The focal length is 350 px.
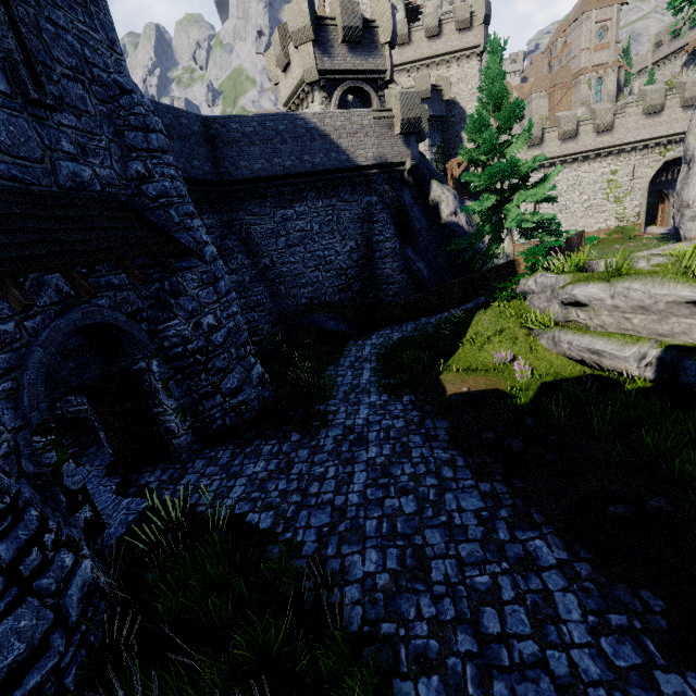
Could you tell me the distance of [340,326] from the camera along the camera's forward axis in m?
18.1

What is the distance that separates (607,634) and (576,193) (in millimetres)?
39792

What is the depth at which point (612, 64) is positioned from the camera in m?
61.8

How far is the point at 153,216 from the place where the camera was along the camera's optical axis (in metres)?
9.02

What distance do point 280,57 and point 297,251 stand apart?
13526mm

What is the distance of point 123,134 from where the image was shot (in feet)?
28.3

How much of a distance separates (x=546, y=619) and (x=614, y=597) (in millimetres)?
958

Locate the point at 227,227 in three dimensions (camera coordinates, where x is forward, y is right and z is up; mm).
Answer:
(16469, -5687, 5687)

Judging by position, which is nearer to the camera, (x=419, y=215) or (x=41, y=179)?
(x=41, y=179)

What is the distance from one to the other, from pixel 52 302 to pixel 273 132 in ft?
44.4

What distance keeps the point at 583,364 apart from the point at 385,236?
1263 centimetres

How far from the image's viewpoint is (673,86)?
48562 mm

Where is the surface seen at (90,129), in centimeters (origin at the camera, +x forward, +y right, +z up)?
(771, -570, 483)

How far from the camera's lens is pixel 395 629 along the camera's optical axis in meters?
4.50

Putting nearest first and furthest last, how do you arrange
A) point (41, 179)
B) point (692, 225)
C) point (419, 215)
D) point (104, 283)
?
point (41, 179)
point (104, 283)
point (692, 225)
point (419, 215)

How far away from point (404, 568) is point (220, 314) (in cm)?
818

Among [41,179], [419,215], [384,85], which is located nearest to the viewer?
[41,179]

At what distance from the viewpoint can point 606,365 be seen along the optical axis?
8.91m

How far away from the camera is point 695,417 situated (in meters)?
6.93

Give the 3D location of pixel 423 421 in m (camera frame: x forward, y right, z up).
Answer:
(9.03, 1.96, -1.91)

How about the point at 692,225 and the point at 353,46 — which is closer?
the point at 692,225

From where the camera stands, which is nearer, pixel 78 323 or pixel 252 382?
pixel 78 323

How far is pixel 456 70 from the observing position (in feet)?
118
